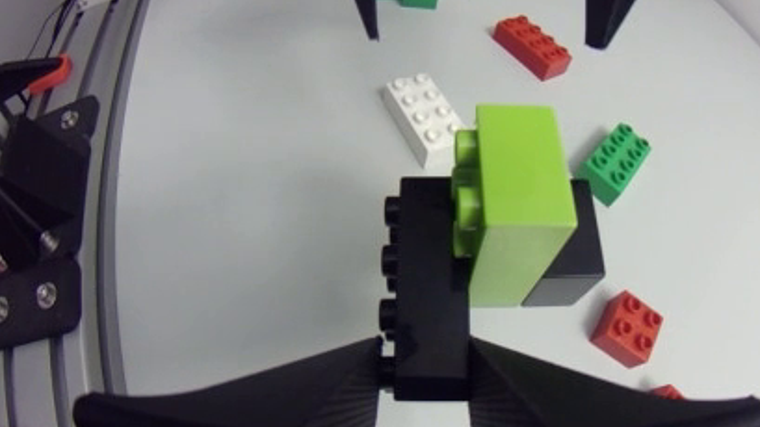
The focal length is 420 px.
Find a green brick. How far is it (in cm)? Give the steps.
Position in the image: (513, 199)
Endpoints: (456, 207), (573, 203)
Size in the image = sqrt((573 - 456)**2 + (207 - 203)**2) = 117 px
Real size ~ 2.9 cm
Depth = focal length * real size / size in the image = 420 * 2.9 / 117 = 10.4 cm
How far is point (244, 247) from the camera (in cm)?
21.8
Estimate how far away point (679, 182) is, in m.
0.295
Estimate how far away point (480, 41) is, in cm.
33.3
